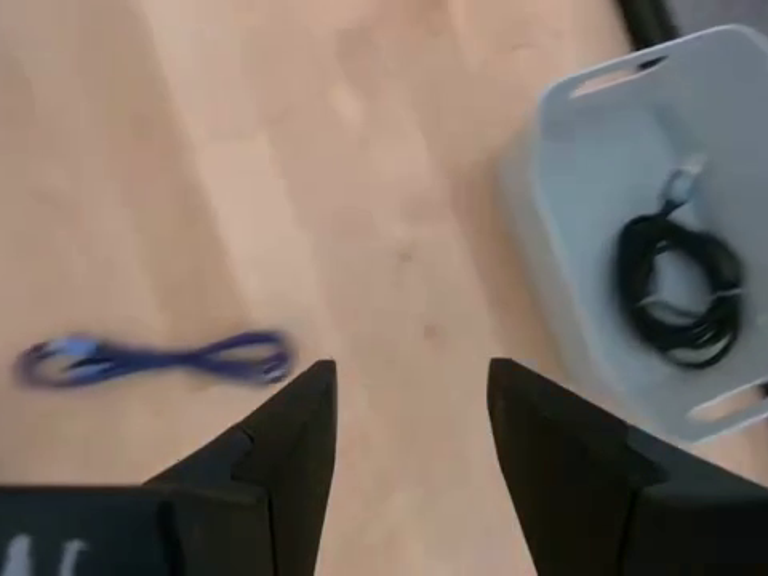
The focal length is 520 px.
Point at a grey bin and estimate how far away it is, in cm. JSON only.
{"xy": [575, 208], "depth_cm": 33.1}
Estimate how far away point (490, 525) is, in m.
0.32
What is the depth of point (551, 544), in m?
0.08
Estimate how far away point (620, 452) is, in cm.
6.5
